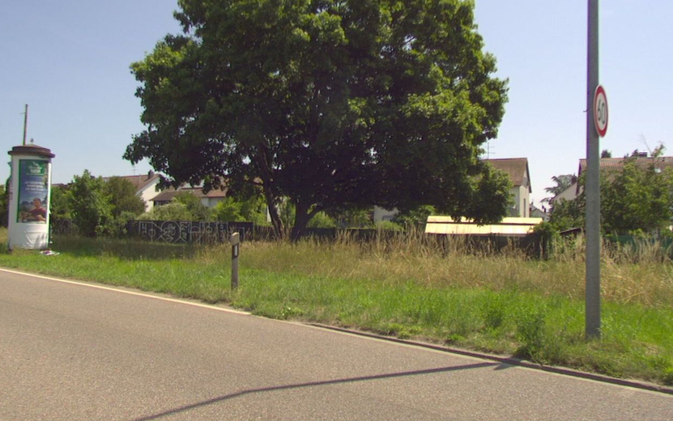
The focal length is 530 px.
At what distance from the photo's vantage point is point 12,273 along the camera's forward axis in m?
13.9

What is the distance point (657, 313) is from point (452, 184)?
18.4m

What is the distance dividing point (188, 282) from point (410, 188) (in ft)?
60.2

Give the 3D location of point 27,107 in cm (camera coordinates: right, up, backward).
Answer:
(-2507, 811, -4117)

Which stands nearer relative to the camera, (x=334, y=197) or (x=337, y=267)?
(x=337, y=267)

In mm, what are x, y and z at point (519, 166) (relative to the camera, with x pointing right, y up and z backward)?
(21328, 5023, -64249)

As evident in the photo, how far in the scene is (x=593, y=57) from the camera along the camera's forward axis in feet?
21.2

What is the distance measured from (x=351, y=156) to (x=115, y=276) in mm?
13346

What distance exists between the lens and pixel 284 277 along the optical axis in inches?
488

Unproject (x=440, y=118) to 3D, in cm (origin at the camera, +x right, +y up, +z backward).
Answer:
(381, 328, -1984)

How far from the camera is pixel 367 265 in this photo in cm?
1255

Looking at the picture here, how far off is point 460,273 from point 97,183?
3354cm

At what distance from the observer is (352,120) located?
768 inches

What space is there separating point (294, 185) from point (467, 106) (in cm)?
811

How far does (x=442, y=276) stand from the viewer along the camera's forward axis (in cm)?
1203

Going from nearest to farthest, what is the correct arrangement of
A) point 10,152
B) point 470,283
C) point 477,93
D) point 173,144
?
point 470,283 → point 10,152 → point 173,144 → point 477,93

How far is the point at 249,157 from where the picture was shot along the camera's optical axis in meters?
33.6

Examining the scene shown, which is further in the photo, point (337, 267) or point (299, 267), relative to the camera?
point (299, 267)

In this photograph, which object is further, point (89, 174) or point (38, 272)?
point (89, 174)

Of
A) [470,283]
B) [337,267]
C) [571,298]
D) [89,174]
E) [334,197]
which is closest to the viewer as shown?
[571,298]

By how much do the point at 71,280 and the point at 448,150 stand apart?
1353 cm

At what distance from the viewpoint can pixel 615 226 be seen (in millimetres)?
41844

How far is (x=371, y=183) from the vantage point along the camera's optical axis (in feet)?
90.2
